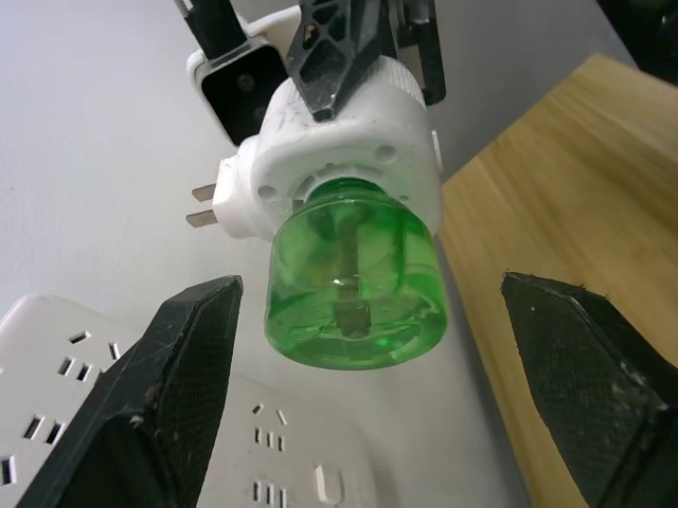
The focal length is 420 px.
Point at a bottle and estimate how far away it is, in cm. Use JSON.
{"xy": [356, 291], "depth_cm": 9.3}
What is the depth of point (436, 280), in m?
0.097
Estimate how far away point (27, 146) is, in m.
0.261
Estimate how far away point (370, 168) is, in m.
0.108
